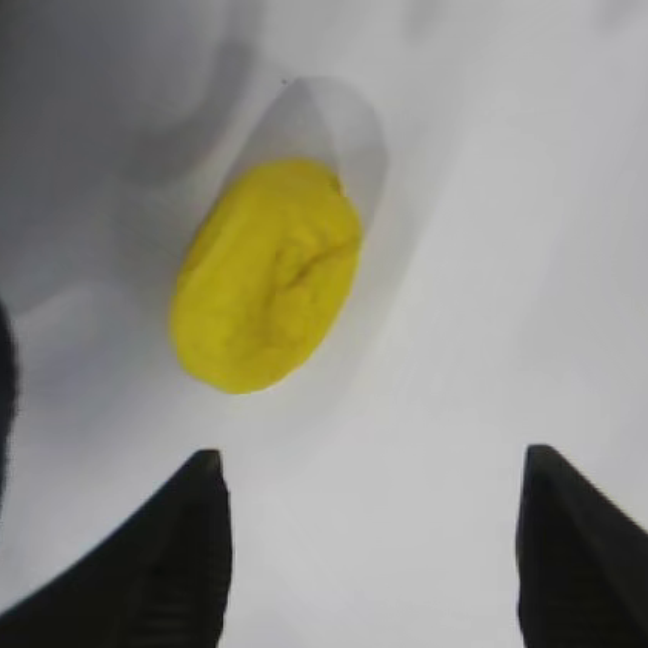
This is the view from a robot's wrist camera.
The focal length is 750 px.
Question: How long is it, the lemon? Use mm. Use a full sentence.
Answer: The length of the lemon is about 77 millimeters.

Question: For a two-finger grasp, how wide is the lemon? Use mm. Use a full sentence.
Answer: The lemon measures 47 millimeters across.

